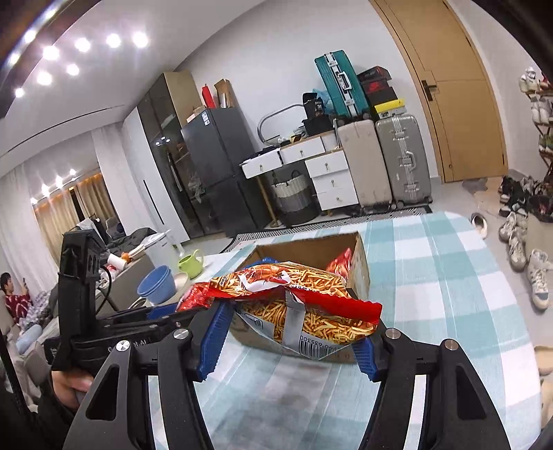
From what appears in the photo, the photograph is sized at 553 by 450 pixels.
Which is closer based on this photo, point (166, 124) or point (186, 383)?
point (186, 383)

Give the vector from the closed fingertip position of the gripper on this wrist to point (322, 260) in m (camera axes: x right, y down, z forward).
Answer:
(0.068, 0.005, 0.267)

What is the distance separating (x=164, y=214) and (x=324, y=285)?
168.64 inches

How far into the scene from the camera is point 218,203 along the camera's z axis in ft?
9.92

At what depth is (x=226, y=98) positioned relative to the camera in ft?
8.36

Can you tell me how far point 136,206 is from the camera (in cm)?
332.5

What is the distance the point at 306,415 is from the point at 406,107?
2.95m

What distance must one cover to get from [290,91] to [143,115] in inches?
102.28

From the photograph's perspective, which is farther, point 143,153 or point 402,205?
point 143,153

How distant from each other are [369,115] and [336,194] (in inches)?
37.73

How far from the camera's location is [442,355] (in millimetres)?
56

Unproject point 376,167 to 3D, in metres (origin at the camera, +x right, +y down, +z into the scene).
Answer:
(0.911, -0.722, 1.913)

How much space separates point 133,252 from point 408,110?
127.64 inches

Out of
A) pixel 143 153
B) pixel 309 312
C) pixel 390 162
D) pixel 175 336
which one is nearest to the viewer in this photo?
pixel 175 336

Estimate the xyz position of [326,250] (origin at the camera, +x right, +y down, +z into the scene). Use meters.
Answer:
(0.075, 0.022, 0.384)

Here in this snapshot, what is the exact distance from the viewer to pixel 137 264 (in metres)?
1.24

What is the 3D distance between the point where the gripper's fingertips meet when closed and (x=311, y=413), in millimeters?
197

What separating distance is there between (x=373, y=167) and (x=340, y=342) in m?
2.17

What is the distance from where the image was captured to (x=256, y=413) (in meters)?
0.22

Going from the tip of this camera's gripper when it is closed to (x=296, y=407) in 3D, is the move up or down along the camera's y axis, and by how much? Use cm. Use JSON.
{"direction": "down", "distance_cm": 18.3}

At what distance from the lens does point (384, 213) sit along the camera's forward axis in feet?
6.63

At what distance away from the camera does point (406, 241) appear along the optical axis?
460mm

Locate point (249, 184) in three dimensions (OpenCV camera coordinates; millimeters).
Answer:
(-500, -754, 2846)

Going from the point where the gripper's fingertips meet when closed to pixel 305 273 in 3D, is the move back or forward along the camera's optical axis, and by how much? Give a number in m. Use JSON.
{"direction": "back", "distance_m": 0.024}

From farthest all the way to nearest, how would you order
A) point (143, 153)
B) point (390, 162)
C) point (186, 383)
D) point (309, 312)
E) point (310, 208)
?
point (143, 153) → point (310, 208) → point (390, 162) → point (309, 312) → point (186, 383)

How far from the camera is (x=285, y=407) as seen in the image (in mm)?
217

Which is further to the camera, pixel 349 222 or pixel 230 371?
pixel 349 222
